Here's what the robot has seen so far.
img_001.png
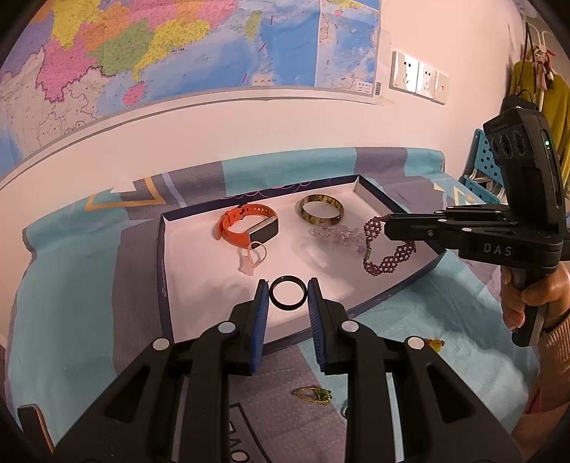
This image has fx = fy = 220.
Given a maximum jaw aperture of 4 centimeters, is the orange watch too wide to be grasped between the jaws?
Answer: Yes
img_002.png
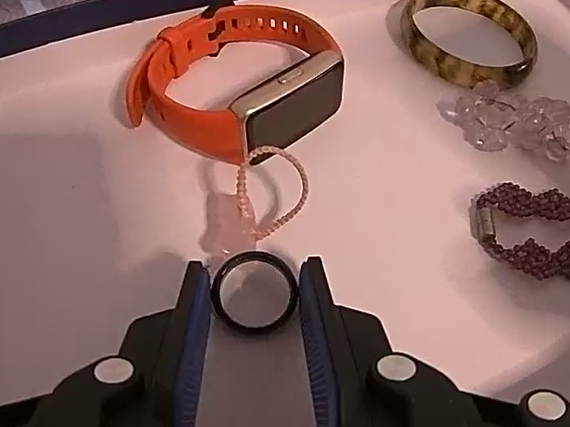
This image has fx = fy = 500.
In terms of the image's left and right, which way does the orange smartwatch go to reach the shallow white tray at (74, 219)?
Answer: Left
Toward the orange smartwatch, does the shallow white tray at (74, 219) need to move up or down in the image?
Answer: Up
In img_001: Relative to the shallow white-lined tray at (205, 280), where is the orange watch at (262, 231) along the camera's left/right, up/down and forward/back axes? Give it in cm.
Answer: Right: 5.5 centimeters; up: 4.8 centimeters; forward: 3.3 centimeters
